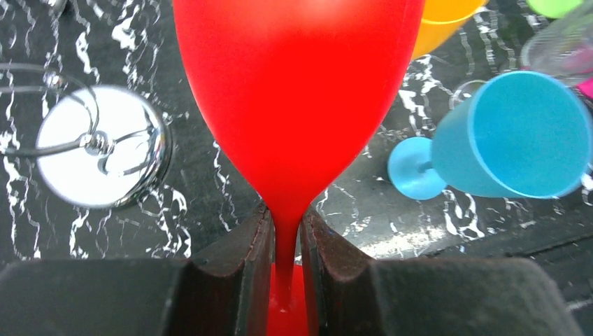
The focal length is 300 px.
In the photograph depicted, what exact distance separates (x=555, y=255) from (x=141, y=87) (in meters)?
0.530

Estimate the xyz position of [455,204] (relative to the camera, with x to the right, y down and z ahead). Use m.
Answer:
(0.194, 0.039, 0.353)

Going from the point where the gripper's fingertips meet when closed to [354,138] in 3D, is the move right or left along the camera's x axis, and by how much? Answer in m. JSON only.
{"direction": "right", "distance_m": 0.021}

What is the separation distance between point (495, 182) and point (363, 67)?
160 millimetres

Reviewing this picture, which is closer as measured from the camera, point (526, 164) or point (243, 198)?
point (526, 164)

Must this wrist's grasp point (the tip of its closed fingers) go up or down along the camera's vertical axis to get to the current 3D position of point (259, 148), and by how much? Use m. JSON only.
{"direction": "up", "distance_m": 0.024}

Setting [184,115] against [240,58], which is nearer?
[240,58]

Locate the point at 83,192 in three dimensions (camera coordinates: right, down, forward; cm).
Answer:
(-22.6, 2.3, 32.7)

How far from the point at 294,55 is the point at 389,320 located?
2.50 inches

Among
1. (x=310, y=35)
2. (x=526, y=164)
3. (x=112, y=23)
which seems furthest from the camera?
(x=112, y=23)

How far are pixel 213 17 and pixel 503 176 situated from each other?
0.848 feet

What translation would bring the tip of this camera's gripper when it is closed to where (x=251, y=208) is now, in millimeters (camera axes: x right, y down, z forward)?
(-43, 26, 199)

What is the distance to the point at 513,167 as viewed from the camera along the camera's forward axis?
9.44 inches

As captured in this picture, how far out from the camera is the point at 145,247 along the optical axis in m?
0.341

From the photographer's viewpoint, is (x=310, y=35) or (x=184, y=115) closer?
(x=310, y=35)

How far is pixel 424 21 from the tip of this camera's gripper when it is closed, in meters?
0.158

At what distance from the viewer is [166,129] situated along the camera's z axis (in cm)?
35.4

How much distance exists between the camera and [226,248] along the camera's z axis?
0.282ft

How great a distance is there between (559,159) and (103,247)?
0.431m

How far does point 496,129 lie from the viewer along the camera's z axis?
246mm

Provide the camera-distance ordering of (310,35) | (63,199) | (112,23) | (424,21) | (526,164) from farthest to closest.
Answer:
(112,23)
(63,199)
(526,164)
(424,21)
(310,35)

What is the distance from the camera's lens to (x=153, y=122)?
34.1cm

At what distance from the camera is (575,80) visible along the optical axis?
30.2cm

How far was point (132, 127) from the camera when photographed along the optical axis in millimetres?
338

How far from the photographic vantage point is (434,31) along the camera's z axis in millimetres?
211

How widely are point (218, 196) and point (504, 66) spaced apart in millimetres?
389

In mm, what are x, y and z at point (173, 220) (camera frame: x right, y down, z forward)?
(-135, 57, 345)
